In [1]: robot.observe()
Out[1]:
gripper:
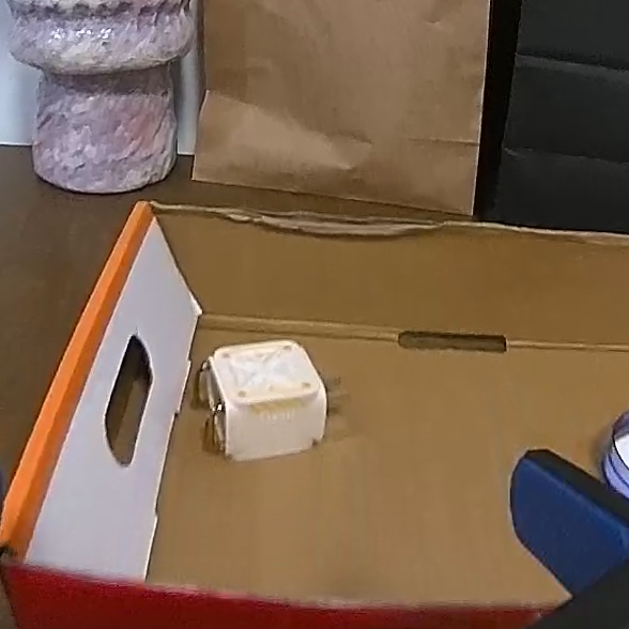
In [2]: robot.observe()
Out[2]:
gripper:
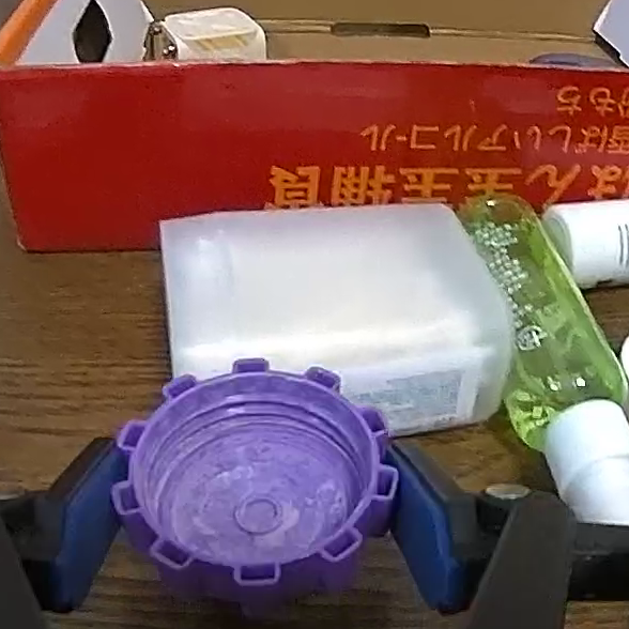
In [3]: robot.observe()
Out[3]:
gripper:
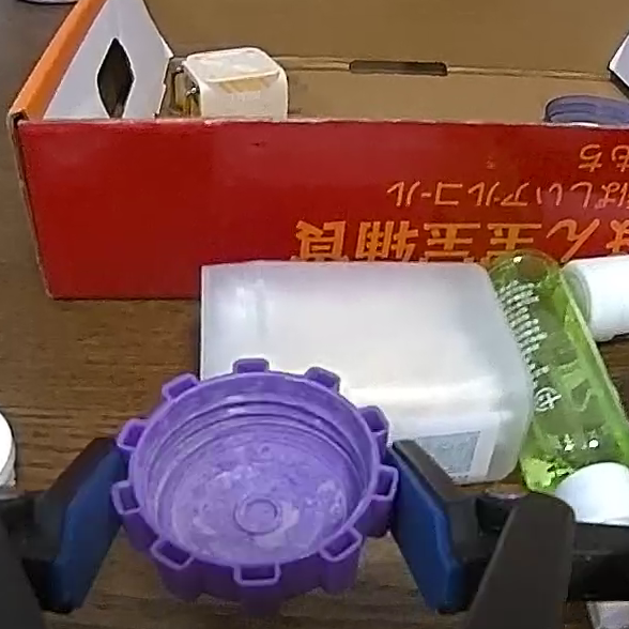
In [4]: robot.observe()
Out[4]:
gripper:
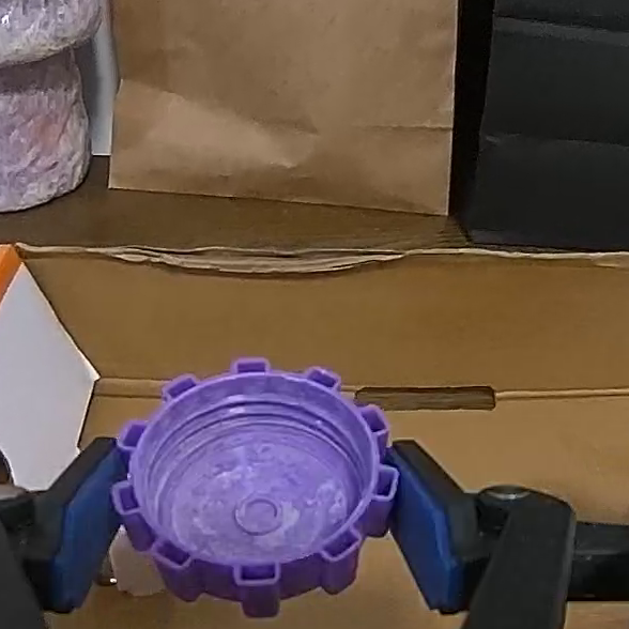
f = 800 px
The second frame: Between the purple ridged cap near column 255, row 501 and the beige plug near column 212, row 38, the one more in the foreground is the purple ridged cap.
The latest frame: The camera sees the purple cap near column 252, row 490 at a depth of 5.8 inches.
